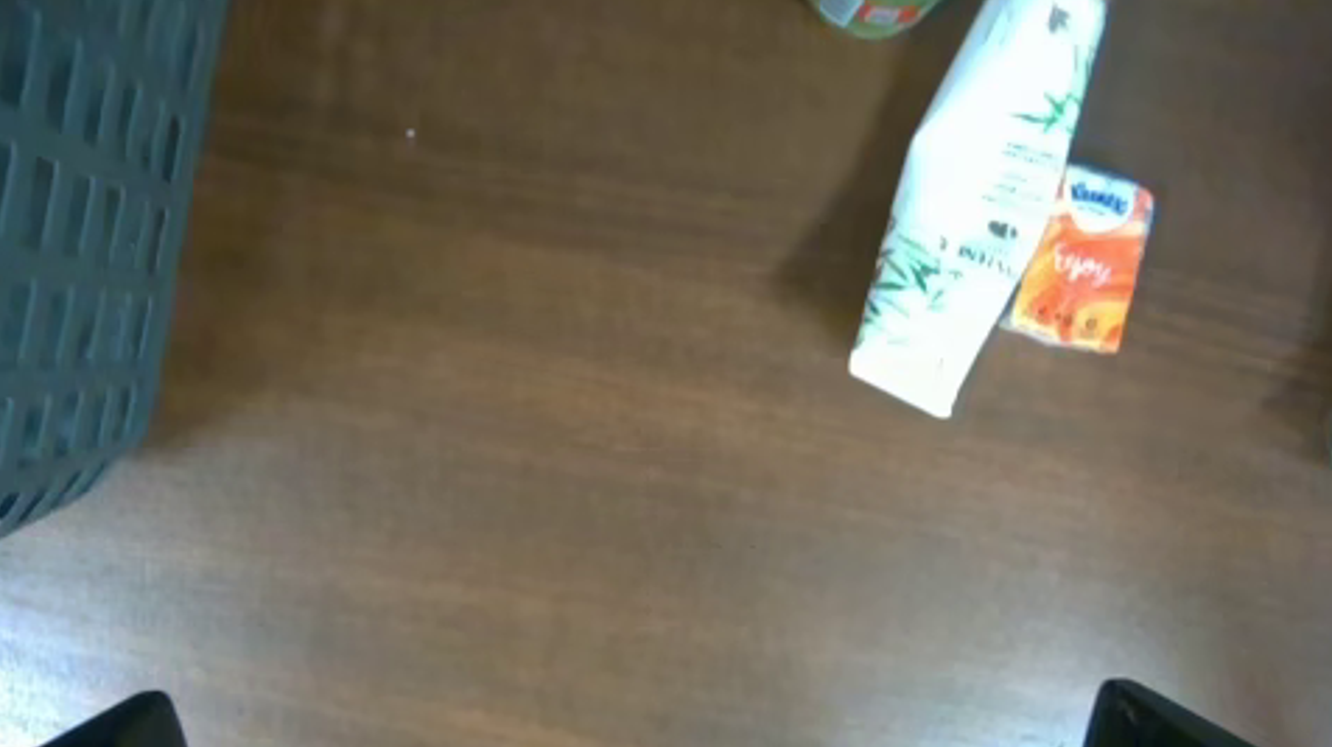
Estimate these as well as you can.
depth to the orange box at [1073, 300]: 0.40 metres
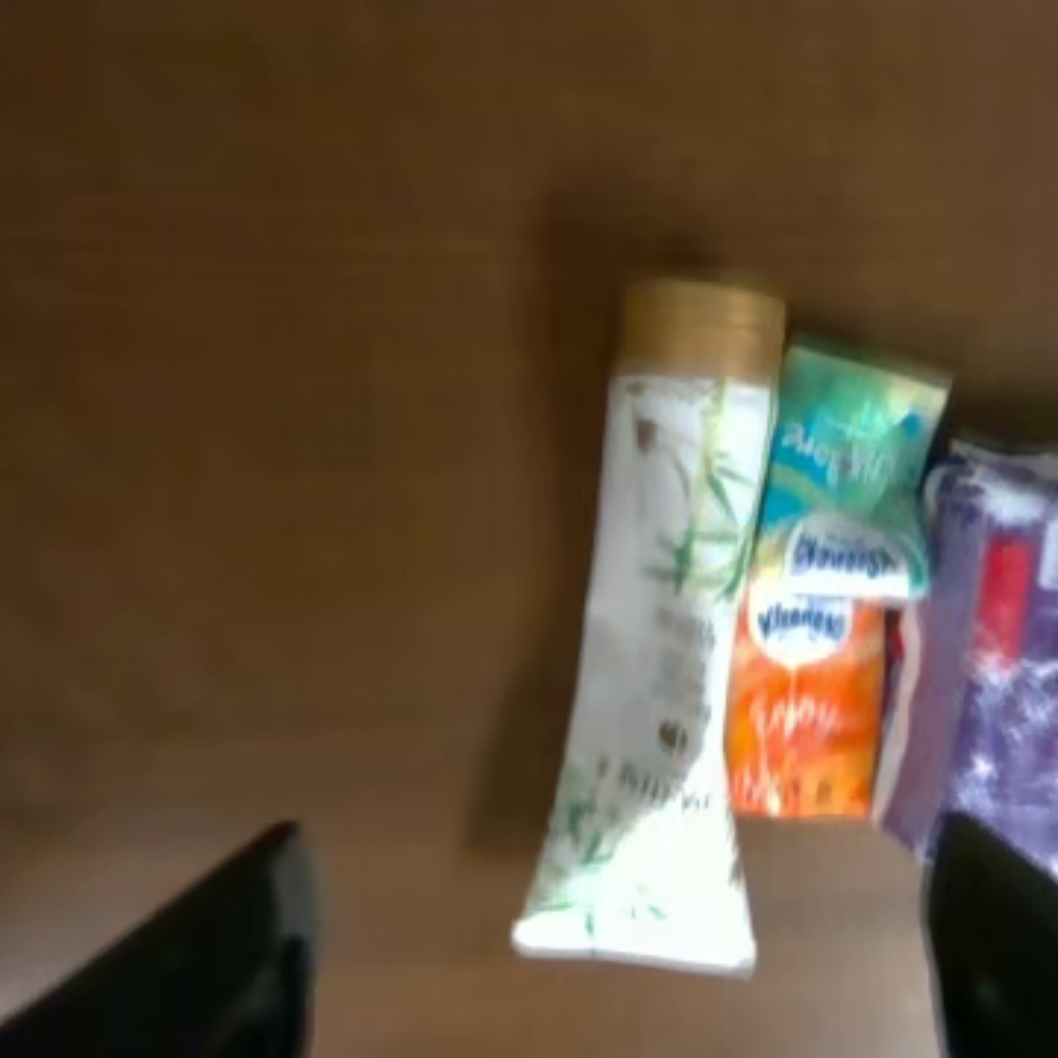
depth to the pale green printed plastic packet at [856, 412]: 0.28 metres
